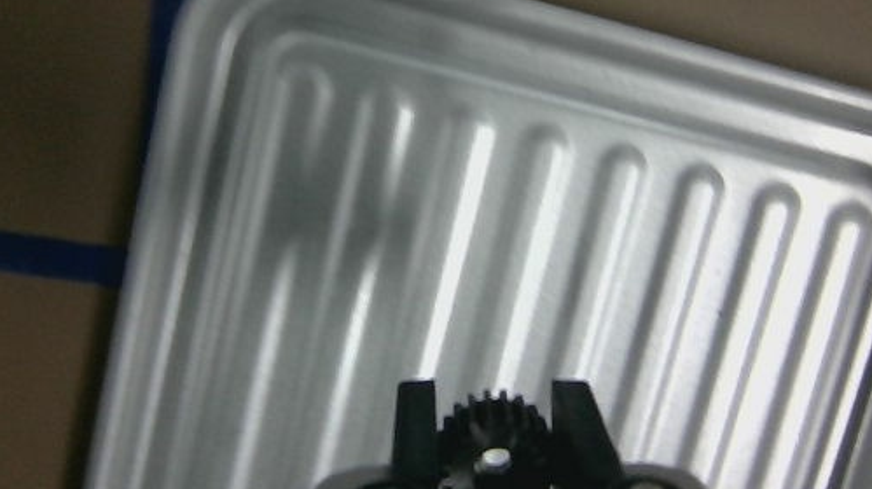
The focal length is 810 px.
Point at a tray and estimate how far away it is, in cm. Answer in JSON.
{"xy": [420, 175], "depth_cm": 19.8}
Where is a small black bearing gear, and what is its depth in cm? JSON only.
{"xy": [493, 440], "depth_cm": 13.7}
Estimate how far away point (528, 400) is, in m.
0.147
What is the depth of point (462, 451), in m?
0.132
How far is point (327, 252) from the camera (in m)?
0.199
